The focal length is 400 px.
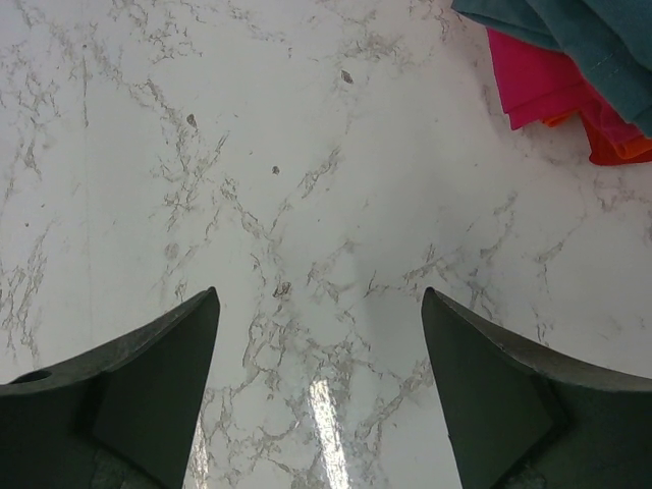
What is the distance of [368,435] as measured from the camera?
212mm

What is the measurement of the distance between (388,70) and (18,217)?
350 mm

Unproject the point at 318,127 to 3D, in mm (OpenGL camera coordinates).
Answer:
(-4, 80, -271)

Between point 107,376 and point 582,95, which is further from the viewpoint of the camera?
point 582,95

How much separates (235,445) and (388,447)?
0.09 metres

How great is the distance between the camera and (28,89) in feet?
1.34

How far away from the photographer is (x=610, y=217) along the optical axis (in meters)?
0.20

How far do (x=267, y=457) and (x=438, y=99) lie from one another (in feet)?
0.78

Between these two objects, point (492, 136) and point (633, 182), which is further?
point (492, 136)

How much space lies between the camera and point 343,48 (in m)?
0.28

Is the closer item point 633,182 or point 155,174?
point 633,182

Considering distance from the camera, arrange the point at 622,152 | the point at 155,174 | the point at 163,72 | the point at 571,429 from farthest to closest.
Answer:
the point at 163,72 > the point at 155,174 > the point at 622,152 > the point at 571,429

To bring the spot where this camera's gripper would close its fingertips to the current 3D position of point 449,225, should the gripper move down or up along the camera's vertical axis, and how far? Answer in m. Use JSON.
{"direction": "up", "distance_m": 0.032}

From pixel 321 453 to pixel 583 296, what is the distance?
15.9cm

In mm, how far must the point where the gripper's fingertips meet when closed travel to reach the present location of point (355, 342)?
87

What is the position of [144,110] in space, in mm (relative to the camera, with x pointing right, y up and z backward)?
(-154, 115, -338)

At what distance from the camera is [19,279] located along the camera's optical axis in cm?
34.1

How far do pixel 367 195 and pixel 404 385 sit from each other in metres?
0.11

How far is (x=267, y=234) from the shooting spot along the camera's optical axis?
0.26m

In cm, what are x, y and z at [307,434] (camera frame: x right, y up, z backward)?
(-1.0, -10.7, -22.4)

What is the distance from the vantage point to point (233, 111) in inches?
11.87

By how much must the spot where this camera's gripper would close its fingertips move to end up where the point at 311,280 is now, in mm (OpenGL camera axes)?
(-6, -1, -96)

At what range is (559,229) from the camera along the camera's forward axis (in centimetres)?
20.4

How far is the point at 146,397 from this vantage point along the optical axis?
9.0 centimetres

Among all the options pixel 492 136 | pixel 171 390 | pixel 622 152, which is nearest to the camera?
pixel 171 390

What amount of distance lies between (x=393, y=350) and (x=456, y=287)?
0.05 metres

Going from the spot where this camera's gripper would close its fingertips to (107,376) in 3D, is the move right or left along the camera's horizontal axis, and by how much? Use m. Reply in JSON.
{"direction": "left", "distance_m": 0.040}
